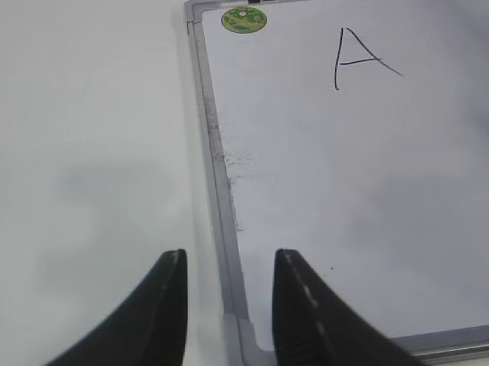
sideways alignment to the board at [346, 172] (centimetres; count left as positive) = -10
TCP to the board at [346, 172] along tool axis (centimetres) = 26
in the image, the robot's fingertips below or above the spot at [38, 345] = above
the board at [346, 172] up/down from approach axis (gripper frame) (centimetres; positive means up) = -7
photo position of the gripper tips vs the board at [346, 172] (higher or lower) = lower
